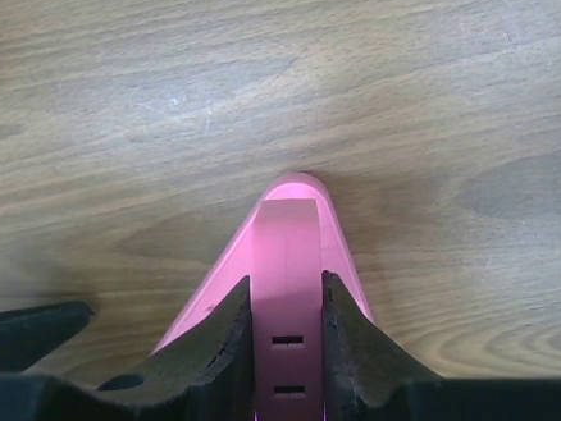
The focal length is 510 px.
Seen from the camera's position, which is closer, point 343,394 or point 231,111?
point 343,394

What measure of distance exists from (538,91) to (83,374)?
0.835ft

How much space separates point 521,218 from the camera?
8.02 inches

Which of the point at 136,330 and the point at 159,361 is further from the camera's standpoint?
the point at 136,330

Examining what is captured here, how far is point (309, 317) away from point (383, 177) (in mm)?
112

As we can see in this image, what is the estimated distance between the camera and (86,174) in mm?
243

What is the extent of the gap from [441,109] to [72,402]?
0.191 meters

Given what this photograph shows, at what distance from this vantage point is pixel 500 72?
19.4 cm

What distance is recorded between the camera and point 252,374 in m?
0.116

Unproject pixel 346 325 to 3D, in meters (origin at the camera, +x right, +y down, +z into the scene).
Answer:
(0.013, 0.023, 0.102)

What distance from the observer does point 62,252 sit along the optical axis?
25.5 cm

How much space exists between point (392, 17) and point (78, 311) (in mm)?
190

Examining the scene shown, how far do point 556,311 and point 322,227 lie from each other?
0.112m

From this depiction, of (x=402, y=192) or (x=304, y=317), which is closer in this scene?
(x=304, y=317)

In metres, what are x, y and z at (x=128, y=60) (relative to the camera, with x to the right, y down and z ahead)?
(-0.066, -0.066, 0.226)

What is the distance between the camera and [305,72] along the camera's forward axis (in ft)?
0.691

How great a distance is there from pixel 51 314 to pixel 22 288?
4.5cm

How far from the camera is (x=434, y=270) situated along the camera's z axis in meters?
0.216

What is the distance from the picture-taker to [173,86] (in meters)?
0.224

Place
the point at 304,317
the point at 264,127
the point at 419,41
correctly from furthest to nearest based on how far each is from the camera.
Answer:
1. the point at 264,127
2. the point at 419,41
3. the point at 304,317

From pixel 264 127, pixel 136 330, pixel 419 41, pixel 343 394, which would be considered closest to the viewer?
pixel 343 394

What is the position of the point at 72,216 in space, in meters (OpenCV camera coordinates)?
(-0.100, 0.003, 0.249)

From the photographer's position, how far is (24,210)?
0.254m
